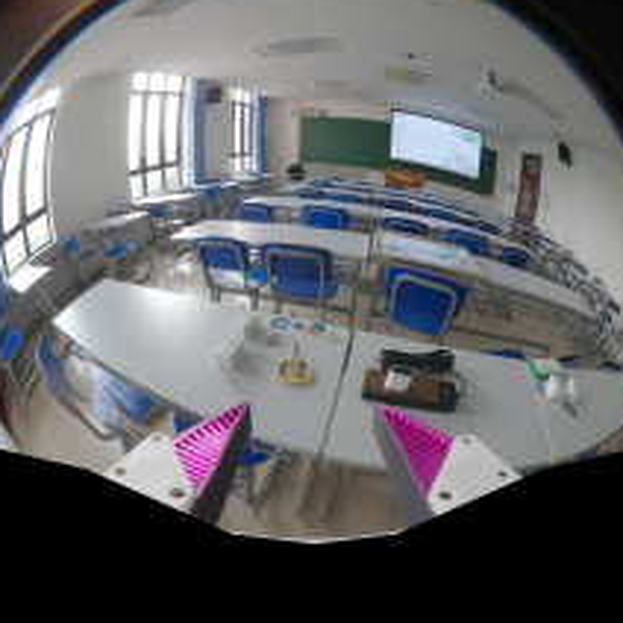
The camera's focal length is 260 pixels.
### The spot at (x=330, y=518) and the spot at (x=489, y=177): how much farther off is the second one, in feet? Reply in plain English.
Relative to the camera, the spot at (x=489, y=177) is deeper than the spot at (x=330, y=518) by 13.3 ft.

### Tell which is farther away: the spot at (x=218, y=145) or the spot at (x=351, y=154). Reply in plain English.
In this photo, of the spot at (x=218, y=145) and the spot at (x=351, y=154), the more distant one is the spot at (x=351, y=154).

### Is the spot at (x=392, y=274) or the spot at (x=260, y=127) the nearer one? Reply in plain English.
In the depth comparison of the spot at (x=392, y=274) and the spot at (x=260, y=127), the closer one is the spot at (x=392, y=274).

